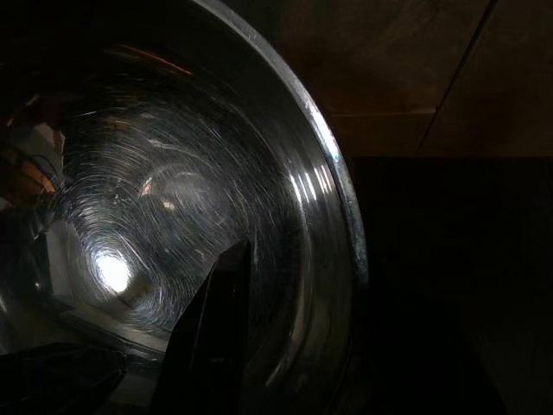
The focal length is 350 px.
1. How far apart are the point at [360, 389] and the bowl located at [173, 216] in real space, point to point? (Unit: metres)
~0.083 m
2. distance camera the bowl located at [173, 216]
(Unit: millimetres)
~127 mm
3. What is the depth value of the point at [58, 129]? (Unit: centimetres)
~12.1 cm
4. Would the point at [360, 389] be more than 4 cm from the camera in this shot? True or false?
true
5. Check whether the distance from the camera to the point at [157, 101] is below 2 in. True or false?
false
